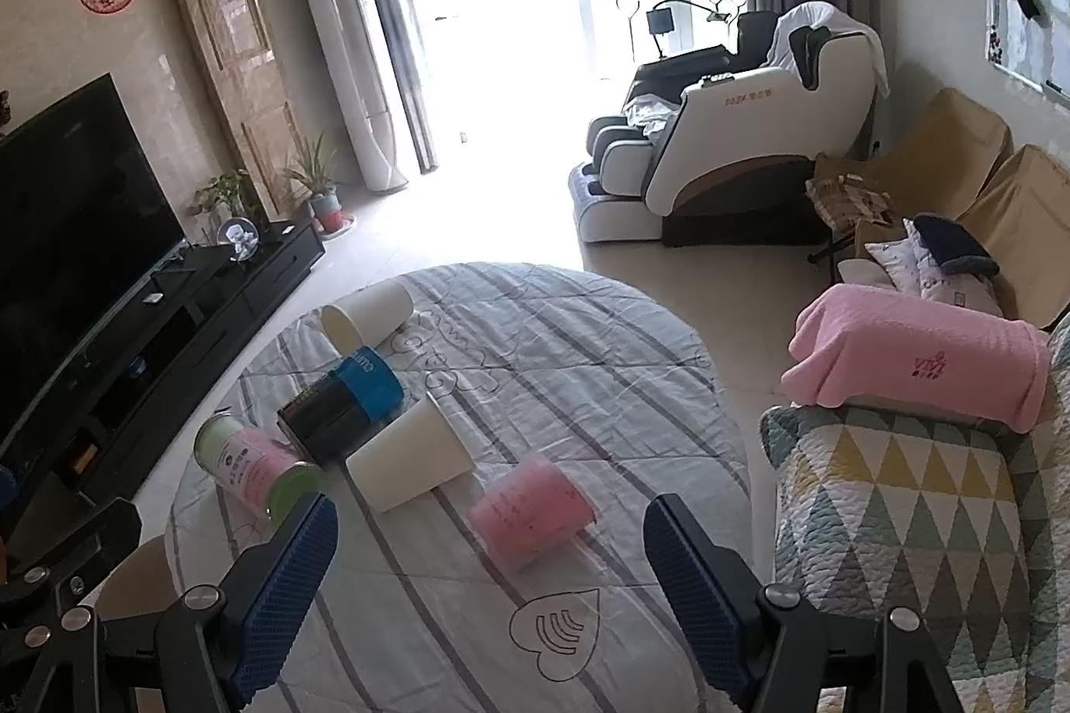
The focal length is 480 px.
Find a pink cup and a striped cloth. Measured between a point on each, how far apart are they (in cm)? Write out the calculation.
Pink cup: pixel (533, 519), depth ≈ 30.2 cm
Striped cloth: pixel (497, 685), depth ≈ 26.8 cm
Difference in the image plane ≈ 11.2 cm
Depth difference = 30.2 - 26.8 = 3.4 cm
Total distance = √(difference in the image plane² + depth difference²) = √(11.2² + 3.4²) = 11.7 cm
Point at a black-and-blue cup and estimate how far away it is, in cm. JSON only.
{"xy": [341, 404], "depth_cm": 41.1}
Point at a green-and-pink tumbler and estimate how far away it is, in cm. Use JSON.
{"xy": [256, 470], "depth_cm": 35.3}
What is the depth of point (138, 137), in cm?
142.2
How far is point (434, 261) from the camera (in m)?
2.027
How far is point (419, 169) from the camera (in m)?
2.853
